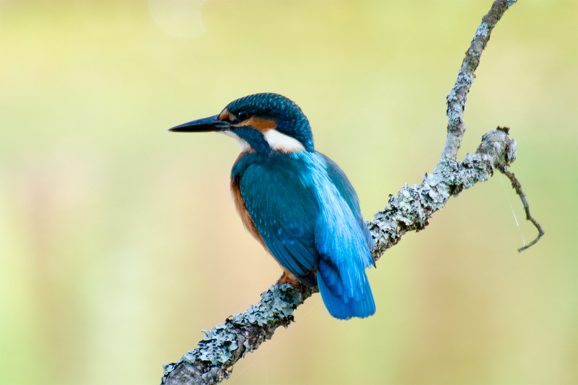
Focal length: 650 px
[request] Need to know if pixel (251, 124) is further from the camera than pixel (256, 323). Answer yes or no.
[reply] Yes.
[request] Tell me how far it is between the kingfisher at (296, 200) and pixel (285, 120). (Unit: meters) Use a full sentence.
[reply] The kingfisher at (296, 200) and pixel (285, 120) sit about 0.058 meters from each other.
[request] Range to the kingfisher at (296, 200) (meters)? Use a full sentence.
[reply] From the viewpoint of this photo, the kingfisher at (296, 200) is 0.342 meters away.
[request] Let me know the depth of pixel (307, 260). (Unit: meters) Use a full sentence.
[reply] The depth of pixel (307, 260) is 0.328 meters.
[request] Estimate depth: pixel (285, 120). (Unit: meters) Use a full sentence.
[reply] Pixel (285, 120) appears at a camera distance of 0.376 meters.
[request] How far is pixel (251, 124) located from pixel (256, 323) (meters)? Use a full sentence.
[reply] The direct distance between pixel (251, 124) and pixel (256, 323) works out to 0.121 meters.
